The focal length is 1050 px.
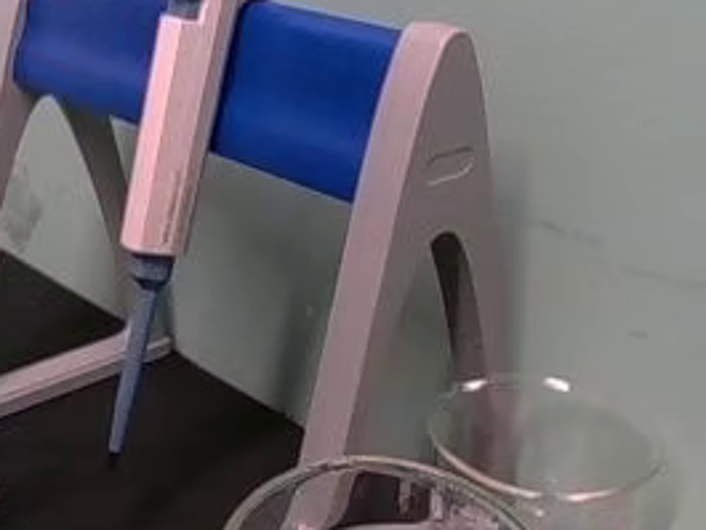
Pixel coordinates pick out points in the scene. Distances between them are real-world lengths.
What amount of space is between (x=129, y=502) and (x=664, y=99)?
1.108 ft

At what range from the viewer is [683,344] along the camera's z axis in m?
0.447

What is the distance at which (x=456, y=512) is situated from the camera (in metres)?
0.162

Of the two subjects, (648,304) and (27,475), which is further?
(27,475)

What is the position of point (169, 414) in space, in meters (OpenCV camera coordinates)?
(-0.113, 0.092, 0.642)

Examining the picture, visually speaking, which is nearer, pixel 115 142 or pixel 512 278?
pixel 512 278

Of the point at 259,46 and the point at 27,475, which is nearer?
the point at 259,46

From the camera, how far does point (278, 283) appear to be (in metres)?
0.626

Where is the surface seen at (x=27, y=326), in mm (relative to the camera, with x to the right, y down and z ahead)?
(-231, 44, 738)

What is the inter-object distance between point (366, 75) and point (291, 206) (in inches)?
7.95

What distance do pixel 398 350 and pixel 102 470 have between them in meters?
0.179

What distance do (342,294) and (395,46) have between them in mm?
96

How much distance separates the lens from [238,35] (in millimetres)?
447

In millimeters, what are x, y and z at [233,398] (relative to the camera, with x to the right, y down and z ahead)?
(-76, 85, 665)

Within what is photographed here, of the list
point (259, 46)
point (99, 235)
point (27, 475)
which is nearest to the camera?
point (259, 46)

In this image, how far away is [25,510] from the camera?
544mm

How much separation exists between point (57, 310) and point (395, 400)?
306 millimetres

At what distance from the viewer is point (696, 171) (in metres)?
0.423

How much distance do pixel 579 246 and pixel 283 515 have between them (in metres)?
0.334

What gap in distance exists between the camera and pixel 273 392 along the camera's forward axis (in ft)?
2.152

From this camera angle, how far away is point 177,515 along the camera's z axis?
549 millimetres

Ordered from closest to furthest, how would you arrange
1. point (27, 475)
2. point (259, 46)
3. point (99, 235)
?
point (259, 46)
point (27, 475)
point (99, 235)

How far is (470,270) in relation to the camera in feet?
1.435
